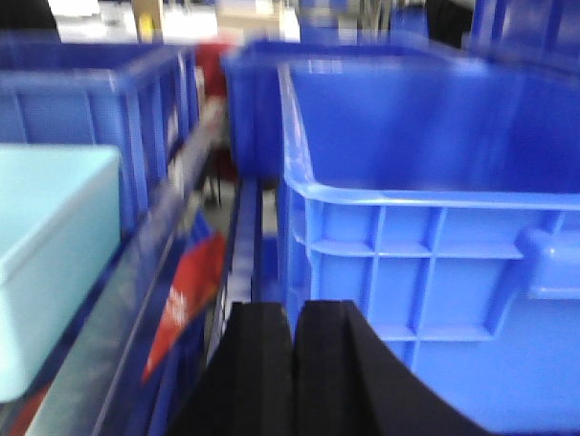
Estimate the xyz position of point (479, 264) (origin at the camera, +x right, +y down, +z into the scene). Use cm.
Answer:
(9.1, 2.2, 22.9)

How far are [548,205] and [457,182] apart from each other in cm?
45.4

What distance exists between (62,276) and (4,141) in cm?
20.0

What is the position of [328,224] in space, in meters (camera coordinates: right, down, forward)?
(0.018, 0.003, 0.222)

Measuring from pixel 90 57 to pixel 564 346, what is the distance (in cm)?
73.7

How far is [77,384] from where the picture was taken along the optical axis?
0.997 feet

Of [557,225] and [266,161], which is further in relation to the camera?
[266,161]

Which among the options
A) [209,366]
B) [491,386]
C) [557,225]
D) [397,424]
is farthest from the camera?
[491,386]

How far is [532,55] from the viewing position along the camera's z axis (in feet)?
1.968

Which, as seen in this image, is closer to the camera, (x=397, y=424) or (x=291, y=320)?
(x=397, y=424)

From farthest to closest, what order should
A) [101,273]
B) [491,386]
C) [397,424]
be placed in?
1. [101,273]
2. [491,386]
3. [397,424]

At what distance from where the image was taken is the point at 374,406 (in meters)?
0.074

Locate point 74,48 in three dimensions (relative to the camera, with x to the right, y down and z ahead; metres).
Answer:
(-0.332, -0.261, 0.729)

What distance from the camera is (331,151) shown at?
63.1 cm

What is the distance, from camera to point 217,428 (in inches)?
2.88

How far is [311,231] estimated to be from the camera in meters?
0.222

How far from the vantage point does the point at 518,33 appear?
2.132 feet

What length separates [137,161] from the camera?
49.9 cm

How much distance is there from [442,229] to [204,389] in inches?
6.40

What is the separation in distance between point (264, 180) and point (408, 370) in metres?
0.595

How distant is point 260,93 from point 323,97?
8.5 cm

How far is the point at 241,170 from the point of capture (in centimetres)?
68.0

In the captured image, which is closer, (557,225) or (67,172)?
(557,225)
